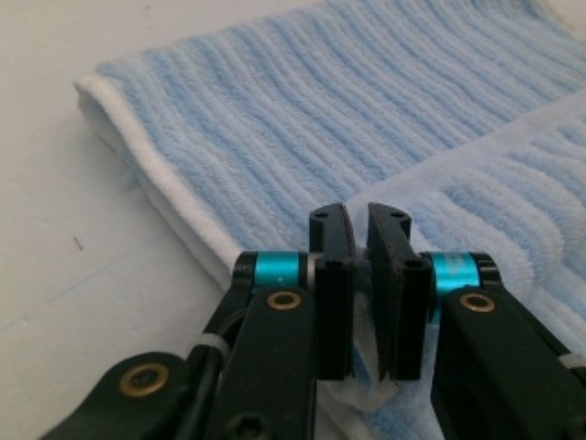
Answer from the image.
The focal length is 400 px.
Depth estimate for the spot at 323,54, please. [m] I'd say 0.184 metres.
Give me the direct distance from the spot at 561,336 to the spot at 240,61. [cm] Approximately 15.4 centimetres.
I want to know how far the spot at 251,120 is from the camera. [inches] That's 6.1 inches.
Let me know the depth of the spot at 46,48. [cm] The depth is 17.1 centimetres.
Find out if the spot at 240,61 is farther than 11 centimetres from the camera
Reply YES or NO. YES.
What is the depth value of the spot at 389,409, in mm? I'd say 86 millimetres.
